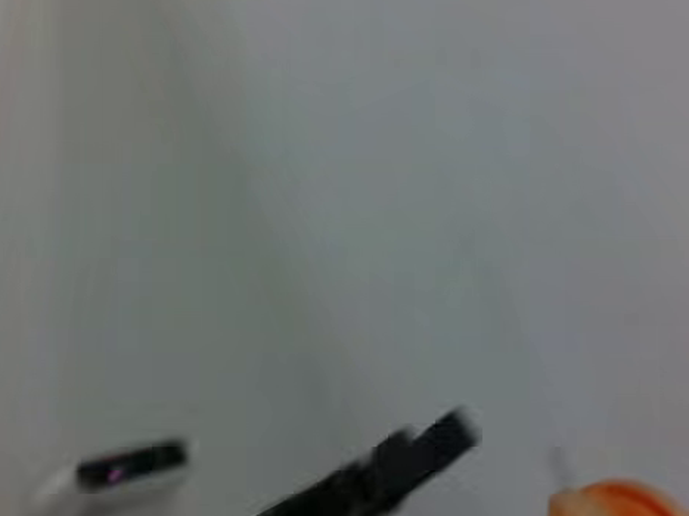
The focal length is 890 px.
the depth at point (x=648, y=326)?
about 18.6 in

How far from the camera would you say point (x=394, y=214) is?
about 21.9 in

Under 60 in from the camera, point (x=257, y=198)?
yes

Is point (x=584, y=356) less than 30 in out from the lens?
yes

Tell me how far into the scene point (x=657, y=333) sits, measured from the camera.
about 18.6 in

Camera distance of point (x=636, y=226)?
about 18.6 in

